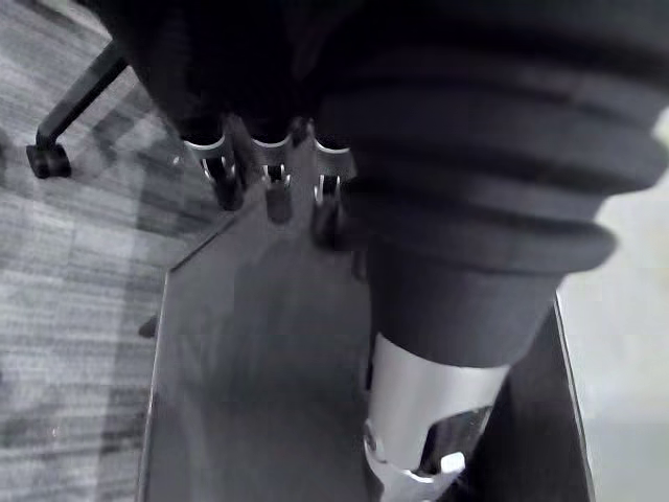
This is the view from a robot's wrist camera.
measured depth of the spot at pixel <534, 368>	8.0 cm.
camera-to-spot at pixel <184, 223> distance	65.2 cm.
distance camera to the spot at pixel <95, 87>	51.2 cm.
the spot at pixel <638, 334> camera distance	7.3 cm.
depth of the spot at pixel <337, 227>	13.9 cm.
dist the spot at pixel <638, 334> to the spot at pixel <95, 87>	70.8 cm.
